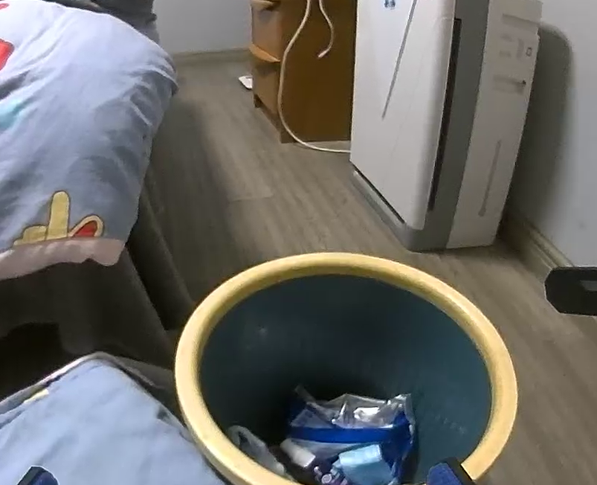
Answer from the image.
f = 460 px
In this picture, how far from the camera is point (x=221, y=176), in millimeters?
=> roughly 1226 millimeters
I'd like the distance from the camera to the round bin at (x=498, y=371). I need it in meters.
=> roughly 0.324 meters
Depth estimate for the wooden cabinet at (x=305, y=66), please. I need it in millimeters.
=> roughly 1314 millimeters
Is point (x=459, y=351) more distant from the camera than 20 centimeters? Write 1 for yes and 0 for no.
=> 1
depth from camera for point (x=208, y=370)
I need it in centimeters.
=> roughly 34.4 centimeters
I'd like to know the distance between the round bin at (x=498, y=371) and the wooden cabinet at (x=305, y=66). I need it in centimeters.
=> roughly 117.9 centimeters
